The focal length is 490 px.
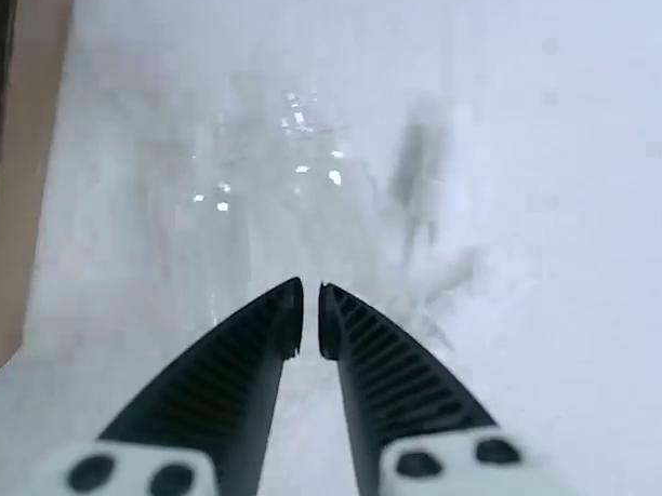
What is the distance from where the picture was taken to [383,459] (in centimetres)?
7.7

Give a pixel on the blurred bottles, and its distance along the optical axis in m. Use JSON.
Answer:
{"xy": [264, 185], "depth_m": 0.215}

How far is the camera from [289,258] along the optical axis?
0.220 m

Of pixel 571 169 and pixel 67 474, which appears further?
pixel 571 169

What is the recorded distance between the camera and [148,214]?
0.208 m

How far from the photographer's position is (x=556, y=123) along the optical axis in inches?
9.82

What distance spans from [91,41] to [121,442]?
17.6 centimetres

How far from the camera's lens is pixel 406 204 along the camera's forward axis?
0.232 meters

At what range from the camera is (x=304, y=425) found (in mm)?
229

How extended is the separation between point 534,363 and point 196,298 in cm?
17.3

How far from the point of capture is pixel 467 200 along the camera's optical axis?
9.48 inches

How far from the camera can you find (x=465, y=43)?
9.23 inches

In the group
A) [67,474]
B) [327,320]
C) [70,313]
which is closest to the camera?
[67,474]

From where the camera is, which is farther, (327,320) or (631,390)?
(631,390)

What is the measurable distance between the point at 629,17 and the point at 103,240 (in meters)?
0.277

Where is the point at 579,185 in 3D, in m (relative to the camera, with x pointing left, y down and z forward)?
(-0.131, -0.033, 0.255)

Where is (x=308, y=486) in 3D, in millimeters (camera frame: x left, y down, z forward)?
(10, 113, 231)

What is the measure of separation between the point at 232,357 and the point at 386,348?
3.4cm
